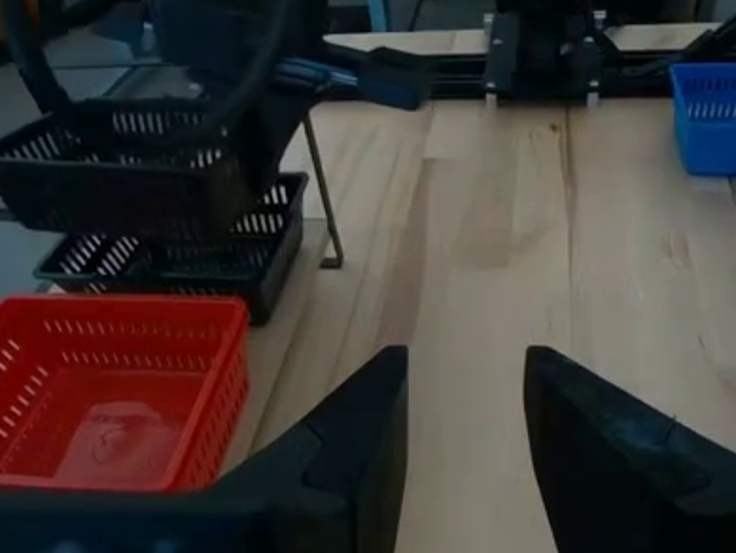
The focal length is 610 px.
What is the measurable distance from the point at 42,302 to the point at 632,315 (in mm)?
383

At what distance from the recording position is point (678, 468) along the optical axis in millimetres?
62

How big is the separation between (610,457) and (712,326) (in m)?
0.40

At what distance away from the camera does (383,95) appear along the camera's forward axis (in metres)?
0.30

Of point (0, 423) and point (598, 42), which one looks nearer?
point (0, 423)

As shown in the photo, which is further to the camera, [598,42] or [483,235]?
[598,42]

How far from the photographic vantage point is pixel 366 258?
1.704 feet

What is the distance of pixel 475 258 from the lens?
0.50m

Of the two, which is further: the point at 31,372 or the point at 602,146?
the point at 602,146

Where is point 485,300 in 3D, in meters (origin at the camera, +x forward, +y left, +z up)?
(0.462, -0.090, -0.018)

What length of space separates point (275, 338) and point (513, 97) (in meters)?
0.41

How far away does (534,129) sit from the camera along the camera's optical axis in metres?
0.62

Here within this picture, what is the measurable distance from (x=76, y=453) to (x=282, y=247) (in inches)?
6.88

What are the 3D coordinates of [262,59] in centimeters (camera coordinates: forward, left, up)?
(27.7, 4.7, 9.7)

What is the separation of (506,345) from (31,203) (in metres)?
0.31

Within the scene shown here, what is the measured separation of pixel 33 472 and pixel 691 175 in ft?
1.80

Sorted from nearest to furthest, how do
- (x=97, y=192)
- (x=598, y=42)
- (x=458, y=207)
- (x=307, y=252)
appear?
(x=97, y=192) → (x=307, y=252) → (x=458, y=207) → (x=598, y=42)

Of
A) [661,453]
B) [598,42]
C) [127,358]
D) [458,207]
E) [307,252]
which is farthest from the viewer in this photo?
[598,42]

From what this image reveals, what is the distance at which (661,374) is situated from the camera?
389 mm

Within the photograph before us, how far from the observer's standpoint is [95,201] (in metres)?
0.35

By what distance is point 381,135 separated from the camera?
65.9 cm

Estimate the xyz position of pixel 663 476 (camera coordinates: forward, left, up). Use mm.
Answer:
(61, -31, -21)

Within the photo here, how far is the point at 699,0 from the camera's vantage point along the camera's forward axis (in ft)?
6.36
